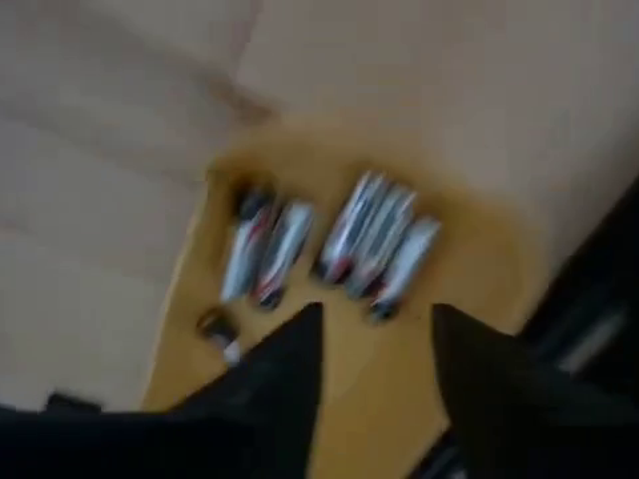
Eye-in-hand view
> Camera distance of the point at (80, 331) (cm)?
The point at (80, 331) sits about 20.9 cm away.
> how far away is the point at (27, 274) from the camera in this shot
Answer in cm.
About 19.3 cm from the camera.
> Please tell me the depth of the point at (282, 136) as seen from the camera. Answer in cm.
Roughly 16.3 cm.
> Estimate depth: the point at (590, 312). Answer in cm.
18.5 cm.
